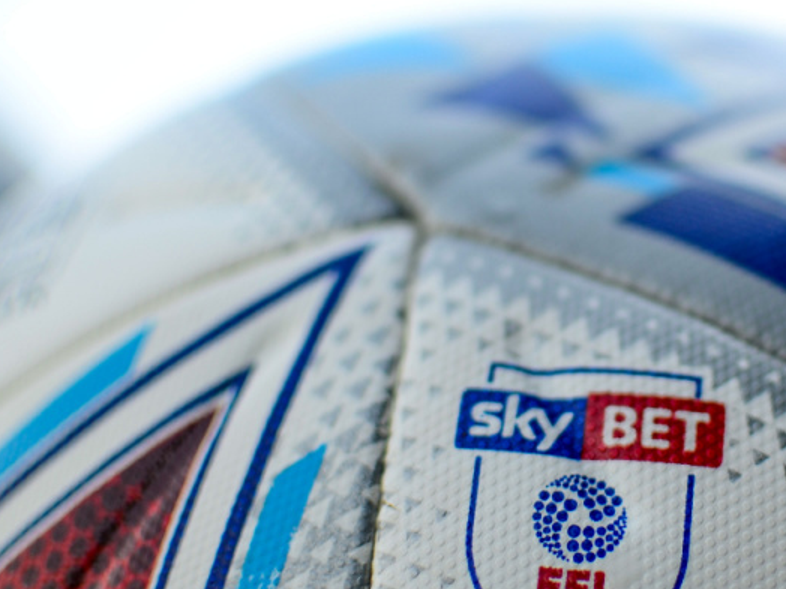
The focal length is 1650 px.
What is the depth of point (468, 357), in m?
0.20
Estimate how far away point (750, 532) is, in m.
0.18
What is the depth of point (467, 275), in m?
0.21
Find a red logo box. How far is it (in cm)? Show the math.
Location: (654, 429)
Edges: (585, 424), (725, 433)
Span in the image = sqrt((725 - 585)**2 + (433 - 424)**2) = 140 px
Actual span ~ 1.6 cm
Distance = focal length * actual span / span in the image = 1650 * 1.6 / 140 = 18.9 cm
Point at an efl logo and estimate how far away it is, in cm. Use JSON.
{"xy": [590, 516], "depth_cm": 18.2}
